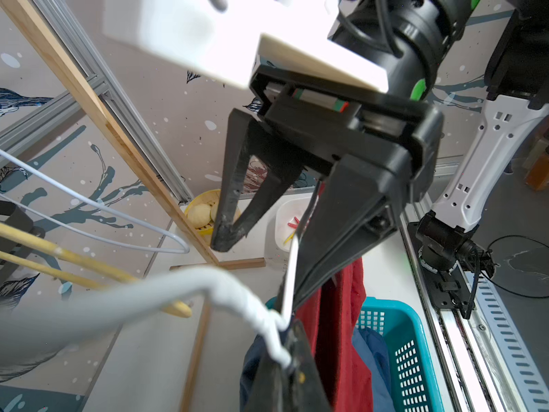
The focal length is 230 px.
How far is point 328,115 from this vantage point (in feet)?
0.338

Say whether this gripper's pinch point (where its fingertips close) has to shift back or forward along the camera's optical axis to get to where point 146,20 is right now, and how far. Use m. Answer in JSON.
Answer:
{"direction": "back", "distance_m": 0.045}

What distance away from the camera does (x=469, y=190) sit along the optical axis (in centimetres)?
36.0

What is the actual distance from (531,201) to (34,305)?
112.2cm

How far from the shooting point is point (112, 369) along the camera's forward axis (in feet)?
1.766

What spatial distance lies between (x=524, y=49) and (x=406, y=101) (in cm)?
34.9

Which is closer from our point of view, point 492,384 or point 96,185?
point 492,384

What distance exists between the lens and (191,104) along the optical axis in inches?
25.70

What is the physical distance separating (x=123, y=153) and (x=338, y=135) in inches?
15.16

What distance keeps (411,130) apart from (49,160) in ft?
2.344

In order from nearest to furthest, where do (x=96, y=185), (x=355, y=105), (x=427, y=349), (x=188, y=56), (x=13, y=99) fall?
1. (x=188, y=56)
2. (x=355, y=105)
3. (x=427, y=349)
4. (x=13, y=99)
5. (x=96, y=185)

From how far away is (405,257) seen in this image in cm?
53.7

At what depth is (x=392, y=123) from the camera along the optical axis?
0.092m

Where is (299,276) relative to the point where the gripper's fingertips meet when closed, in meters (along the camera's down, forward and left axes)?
(-0.019, 0.008, -0.008)

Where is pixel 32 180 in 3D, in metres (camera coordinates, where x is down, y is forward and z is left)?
(-0.050, 0.500, 0.509)

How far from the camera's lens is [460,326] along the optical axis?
42.7 cm

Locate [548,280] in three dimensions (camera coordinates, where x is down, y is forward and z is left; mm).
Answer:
(134, 430, -526)

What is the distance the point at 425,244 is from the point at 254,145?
49.6 cm

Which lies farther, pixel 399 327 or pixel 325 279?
pixel 399 327

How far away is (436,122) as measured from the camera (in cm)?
8.6

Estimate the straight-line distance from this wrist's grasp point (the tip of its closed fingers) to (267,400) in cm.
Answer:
3.6

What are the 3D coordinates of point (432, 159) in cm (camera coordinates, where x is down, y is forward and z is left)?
(-1.8, 9.5, -6.6)

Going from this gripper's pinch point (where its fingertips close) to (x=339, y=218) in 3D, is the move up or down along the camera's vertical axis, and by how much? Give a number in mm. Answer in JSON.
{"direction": "up", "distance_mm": 44}

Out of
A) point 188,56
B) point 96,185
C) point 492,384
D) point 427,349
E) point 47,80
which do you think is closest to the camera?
point 188,56

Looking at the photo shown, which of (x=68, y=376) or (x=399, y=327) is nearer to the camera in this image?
(x=399, y=327)

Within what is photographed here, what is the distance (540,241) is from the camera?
474 mm

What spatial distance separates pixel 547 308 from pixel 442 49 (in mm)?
555
